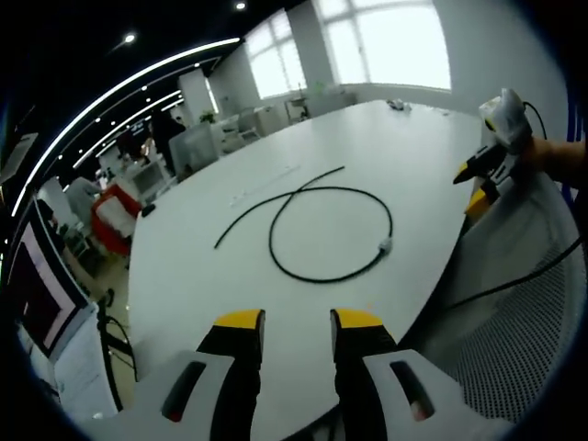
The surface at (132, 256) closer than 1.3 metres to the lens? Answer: yes
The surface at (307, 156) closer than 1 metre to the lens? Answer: yes
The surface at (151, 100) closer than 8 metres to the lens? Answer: yes
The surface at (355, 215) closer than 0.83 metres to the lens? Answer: yes
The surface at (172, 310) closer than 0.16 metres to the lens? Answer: no
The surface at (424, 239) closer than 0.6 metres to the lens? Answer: yes
